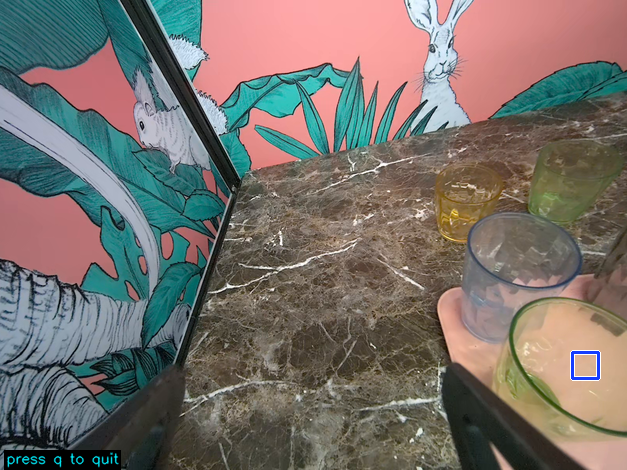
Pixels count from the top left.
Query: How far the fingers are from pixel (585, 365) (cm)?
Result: 26.6
